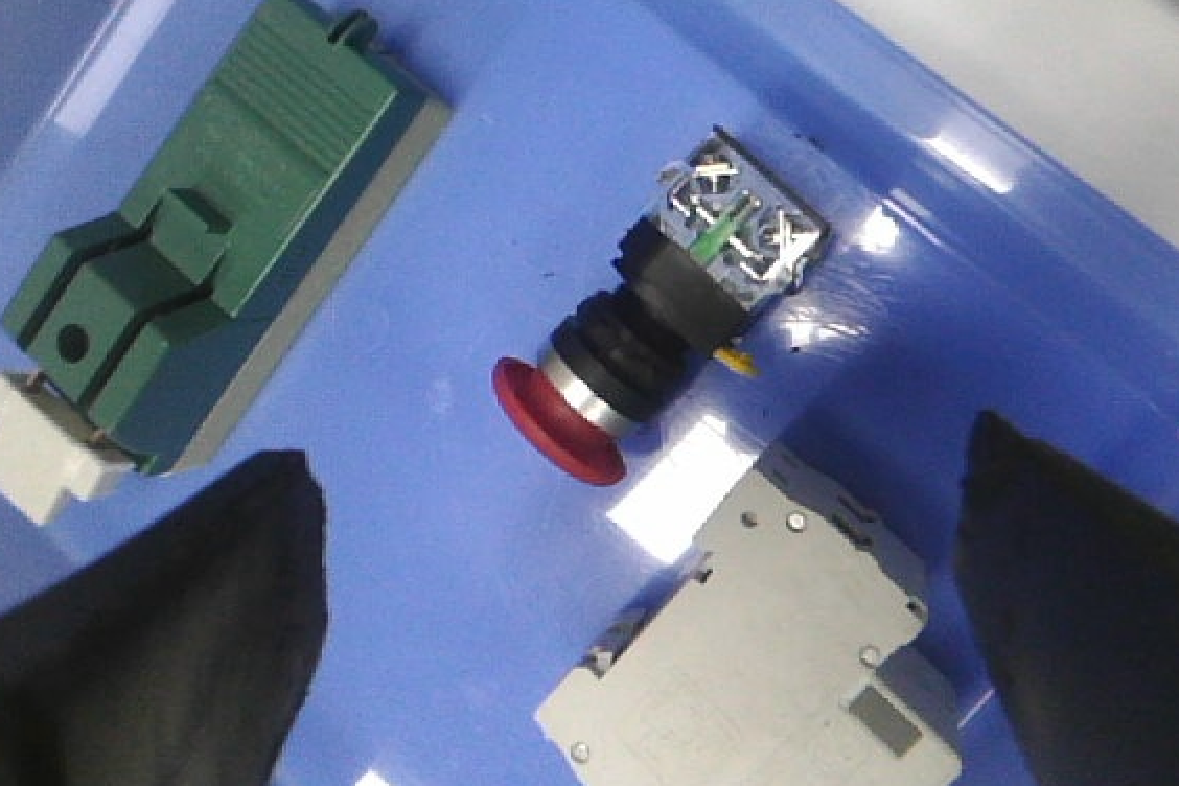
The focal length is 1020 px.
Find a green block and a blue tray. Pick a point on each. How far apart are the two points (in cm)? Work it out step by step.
Green block: at (159, 310), depth ≈ 23.5 cm
Blue tray: at (590, 17), depth ≈ 25.3 cm
Difference across the image ≈ 12.1 cm
Depth difference = 25.3 - 23.5 = 1.8 cm
Total distance = √(difference across the image² + depth difference²) = √(12.1² + 1.8²) = 12.2 cm
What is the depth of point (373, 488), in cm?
26.7
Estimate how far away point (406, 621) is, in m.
0.264
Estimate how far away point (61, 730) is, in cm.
6.5
